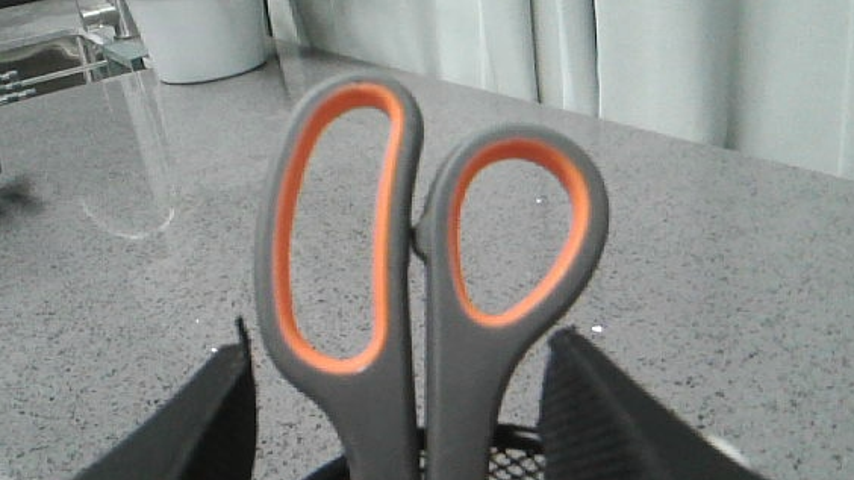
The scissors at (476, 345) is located 19 mm from the end effector's fingertips.
